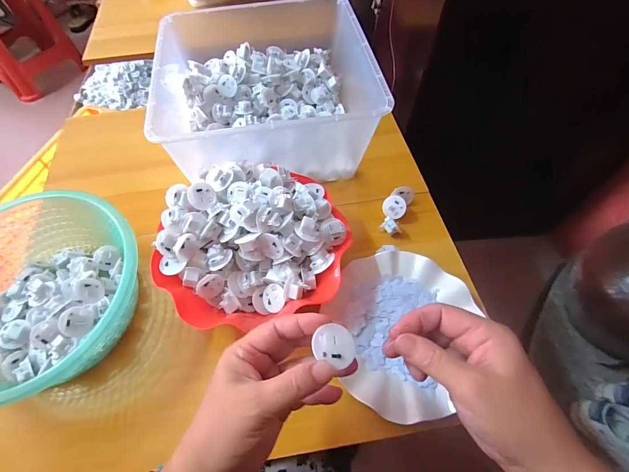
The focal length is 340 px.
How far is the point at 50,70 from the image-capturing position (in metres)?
1.47

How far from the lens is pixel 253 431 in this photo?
8.57 inches

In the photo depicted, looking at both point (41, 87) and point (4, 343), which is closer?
point (4, 343)

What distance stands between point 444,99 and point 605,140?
0.40 m

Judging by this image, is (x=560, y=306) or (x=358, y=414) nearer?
(x=358, y=414)

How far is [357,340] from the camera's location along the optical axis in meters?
0.40

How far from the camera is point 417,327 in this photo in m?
0.26

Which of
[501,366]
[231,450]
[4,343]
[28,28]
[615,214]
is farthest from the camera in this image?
[28,28]

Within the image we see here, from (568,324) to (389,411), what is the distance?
28.40 inches

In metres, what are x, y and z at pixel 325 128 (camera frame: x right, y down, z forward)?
(0.016, -0.174, 0.550)

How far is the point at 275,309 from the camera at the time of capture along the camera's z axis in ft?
1.28

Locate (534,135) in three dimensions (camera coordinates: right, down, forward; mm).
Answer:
(599, -275, 979)

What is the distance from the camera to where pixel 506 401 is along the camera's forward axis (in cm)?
22.5

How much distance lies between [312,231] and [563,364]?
80.8 cm

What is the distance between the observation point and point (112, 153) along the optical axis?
2.425ft

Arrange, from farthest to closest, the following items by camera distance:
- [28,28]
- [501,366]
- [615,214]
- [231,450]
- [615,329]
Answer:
[28,28]
[615,214]
[615,329]
[501,366]
[231,450]

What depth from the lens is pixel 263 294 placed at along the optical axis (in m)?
0.40

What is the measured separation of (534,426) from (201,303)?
1.030 ft

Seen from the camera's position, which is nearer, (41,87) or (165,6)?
(165,6)

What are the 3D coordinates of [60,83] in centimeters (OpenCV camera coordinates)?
(-121.3, -72.8, 152.5)

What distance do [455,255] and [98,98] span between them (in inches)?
51.16

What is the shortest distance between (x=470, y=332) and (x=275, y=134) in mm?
398

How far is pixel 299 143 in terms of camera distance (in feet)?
1.76
